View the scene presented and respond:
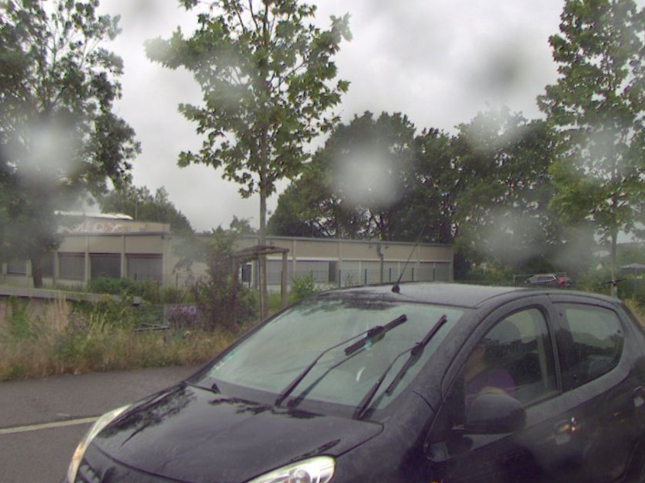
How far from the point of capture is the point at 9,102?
37.7 meters

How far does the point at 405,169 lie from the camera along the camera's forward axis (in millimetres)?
73155

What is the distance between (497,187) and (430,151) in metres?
10.4

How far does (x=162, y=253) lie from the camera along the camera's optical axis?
153ft

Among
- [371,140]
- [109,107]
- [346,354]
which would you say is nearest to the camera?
[346,354]

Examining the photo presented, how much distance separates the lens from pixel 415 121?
79692 mm

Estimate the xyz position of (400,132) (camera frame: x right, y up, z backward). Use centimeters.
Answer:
(726, 1000, -7493)

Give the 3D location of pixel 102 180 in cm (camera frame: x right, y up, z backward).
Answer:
(-1207, 323, -4126)

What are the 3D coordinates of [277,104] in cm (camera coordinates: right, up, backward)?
(-79, 224, -1309)

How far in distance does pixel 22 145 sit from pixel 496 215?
135 feet

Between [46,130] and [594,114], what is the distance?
952 inches

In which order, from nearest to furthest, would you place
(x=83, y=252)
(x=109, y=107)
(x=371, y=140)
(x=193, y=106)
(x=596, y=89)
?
(x=193, y=106) → (x=596, y=89) → (x=109, y=107) → (x=83, y=252) → (x=371, y=140)

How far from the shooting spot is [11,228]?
105ft

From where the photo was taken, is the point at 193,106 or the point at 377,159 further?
the point at 377,159

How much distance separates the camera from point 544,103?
21.7 meters

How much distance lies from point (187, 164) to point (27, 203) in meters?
22.2

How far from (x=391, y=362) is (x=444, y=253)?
63064 mm

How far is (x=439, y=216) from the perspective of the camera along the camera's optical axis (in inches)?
2812

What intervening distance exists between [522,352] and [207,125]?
391 inches

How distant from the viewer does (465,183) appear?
68923 millimetres

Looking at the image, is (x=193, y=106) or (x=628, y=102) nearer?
(x=193, y=106)

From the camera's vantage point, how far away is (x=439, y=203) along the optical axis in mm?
71277

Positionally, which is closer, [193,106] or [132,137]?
[193,106]
